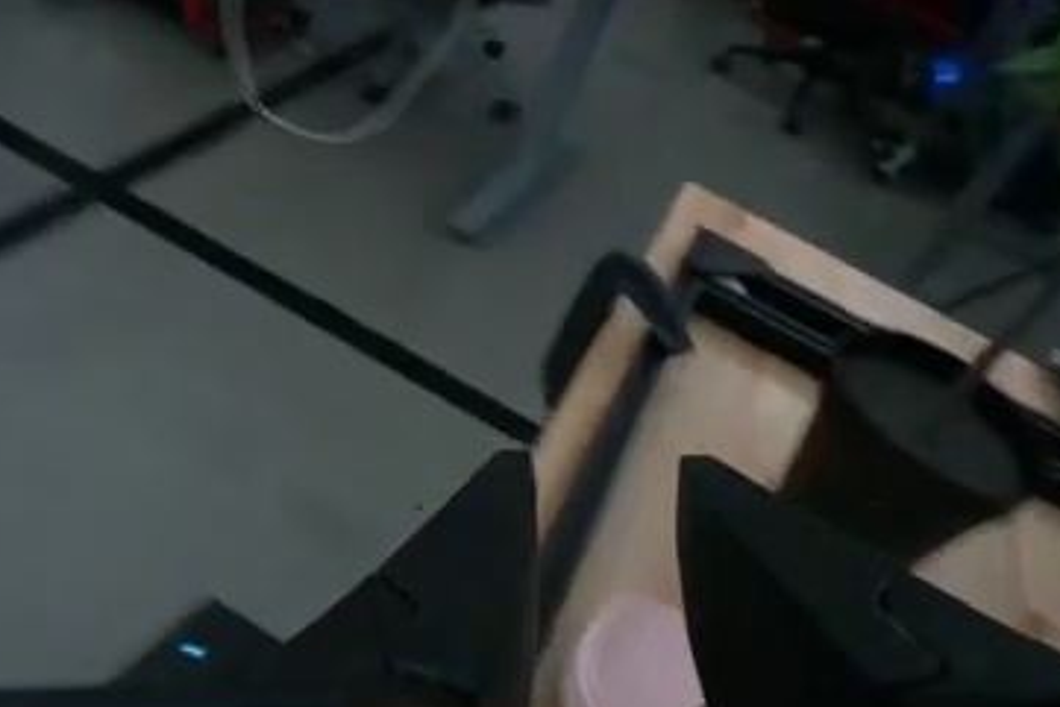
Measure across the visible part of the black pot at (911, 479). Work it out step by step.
Physical size ≈ 9.9 cm
Edge pixels: (824, 402), (1013, 503)
Size in pixels = √((1013 - 824)² + (503 - 402)²) = 214 px
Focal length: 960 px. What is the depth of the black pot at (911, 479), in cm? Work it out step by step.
Depth = focal length · physical size / size in pixels = 960 · 9.9 / 214 = 44.4 cm
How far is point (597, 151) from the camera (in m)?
2.89
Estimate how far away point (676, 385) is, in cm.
58.7
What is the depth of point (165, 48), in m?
2.42
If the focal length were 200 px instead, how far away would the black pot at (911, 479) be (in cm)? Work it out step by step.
Depth = focal length · physical size / size in pixels = 200 · 9.9 / 214 = 9.3 cm
